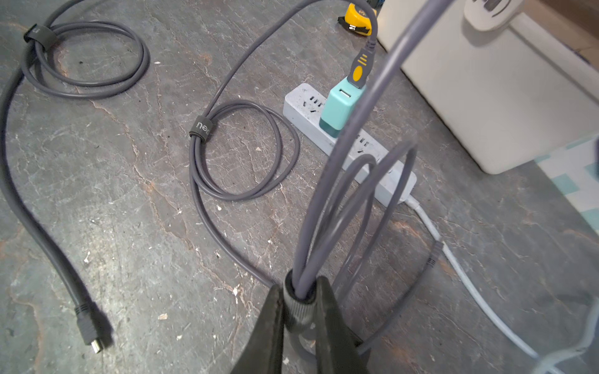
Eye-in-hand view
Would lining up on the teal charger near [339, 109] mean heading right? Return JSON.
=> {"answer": true}
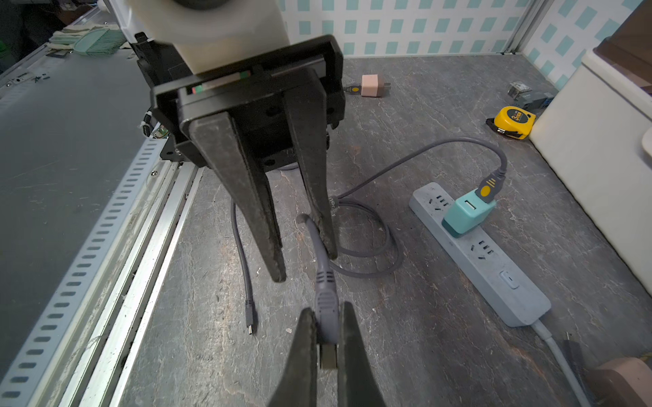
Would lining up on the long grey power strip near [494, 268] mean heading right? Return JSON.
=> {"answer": true}
